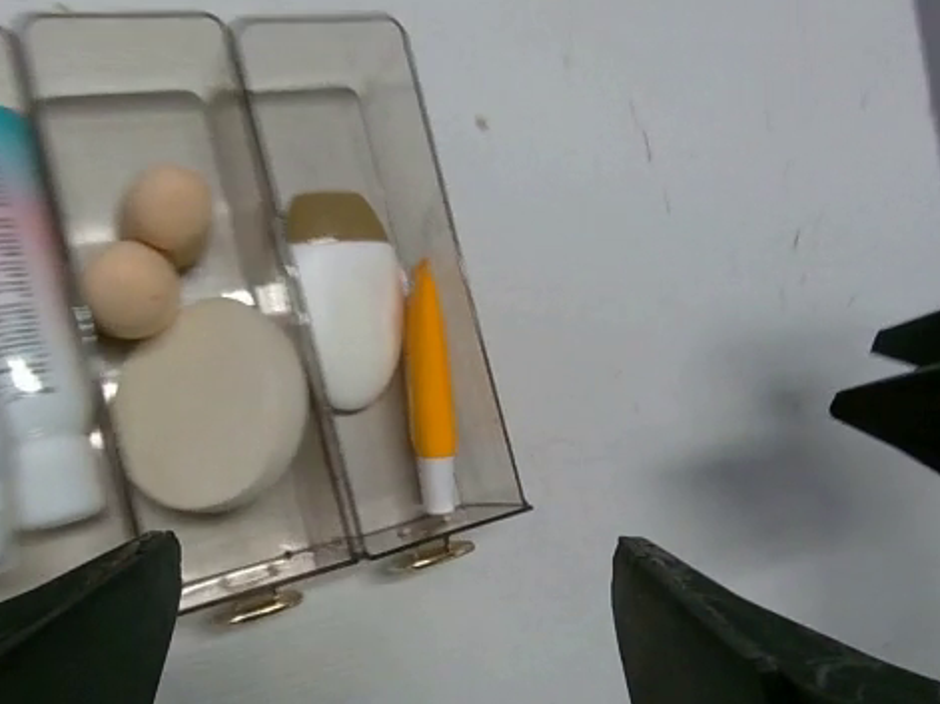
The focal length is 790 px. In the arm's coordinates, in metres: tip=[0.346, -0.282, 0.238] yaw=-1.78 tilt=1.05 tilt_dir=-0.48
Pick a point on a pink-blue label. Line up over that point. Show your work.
Pink-blue label: pixel (6, 308)
Going straight down, the gripper lands at: (202, 550)
Gap right in the image ≈ -0.081 m
Gap up in the image ≈ 0.088 m
Image right, in the arm's axes = (cos(yaw), sin(yaw)) = (cos(-1.78), sin(-1.78)) = (-0.208, -0.978)
Image up, in the arm's axes = (-sin(yaw), cos(yaw)) = (0.978, -0.208)
Move = gap right × image right + gap up × image up = -0.081 × (-0.208, -0.978) + 0.088 × (0.978, -0.208) = (0.103, 0.061) m
Goal = tip + move = (0.346, -0.282) + (0.103, 0.061) = (0.449, -0.221) m
Distance to move = √(0.103² + 0.061²) = 0.120 m
Lined up to begin with (within 0.02 m)? 0.120 ≥ 0.02, so no
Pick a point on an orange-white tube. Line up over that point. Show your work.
Orange-white tube: pixel (430, 377)
Going straight down, the gripper lands at: (202, 550)
Gap right in the image ≈ 0.092 m
Gap up in the image ≈ 0.079 m
Image right, in the arm's axes = (cos(yaw), sin(yaw)) = (cos(-1.78), sin(-1.78)) = (-0.208, -0.978)
Image up, in the arm's axes = (-sin(yaw), cos(yaw)) = (0.978, -0.208)
Move = gap right × image right + gap up × image up = 0.092 × (-0.208, -0.978) + 0.079 × (0.978, -0.208) = (0.058, -0.106) m
Goal = tip + move = (0.346, -0.282) + (0.058, -0.106) = (0.404, -0.388) m
Distance to move = √(0.058² + (-0.106)²) = 0.121 m
Lined up to begin with (within 0.02 m)? 0.121 ≥ 0.02, so no
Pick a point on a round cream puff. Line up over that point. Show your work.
Round cream puff: pixel (210, 403)
Going straight down, the gripper lands at: (202, 550)
Gap right in the image ≈ -0.006 m
Gap up in the image ≈ 0.059 m
Image right, in the arm's axes = (cos(yaw), sin(yaw)) = (cos(-1.78), sin(-1.78)) = (-0.208, -0.978)
Image up, in the arm's axes = (-sin(yaw), cos(yaw)) = (0.978, -0.208)
Move = gap right × image right + gap up × image up = -0.006 × (-0.208, -0.978) + 0.059 × (0.978, -0.208) = (0.059, -0.006) m
Goal = tip + move = (0.346, -0.282) + (0.059, -0.006) = (0.405, -0.288) m
Distance to move = √(0.059² + (-0.006)²) = 0.059 m
Lined up to begin with (within 0.02 m)? 0.059 ≥ 0.02, so no
